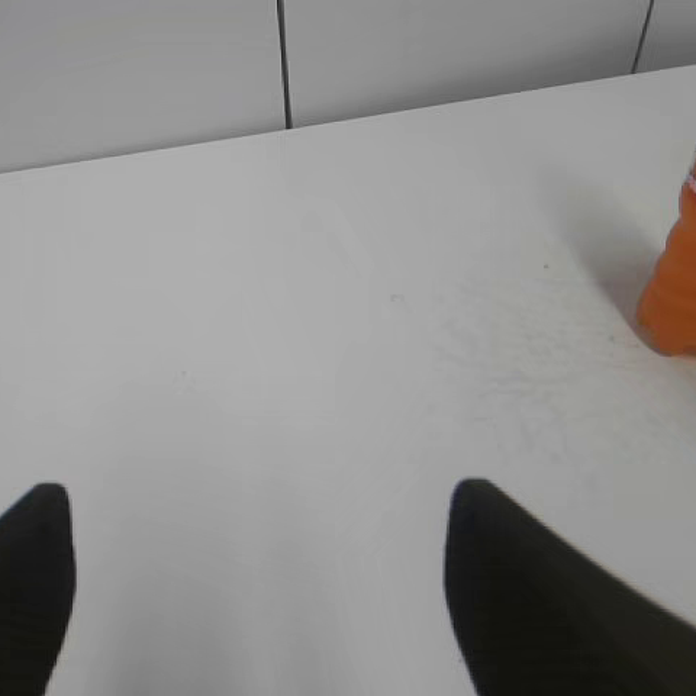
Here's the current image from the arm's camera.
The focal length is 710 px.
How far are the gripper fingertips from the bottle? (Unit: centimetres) 43.4
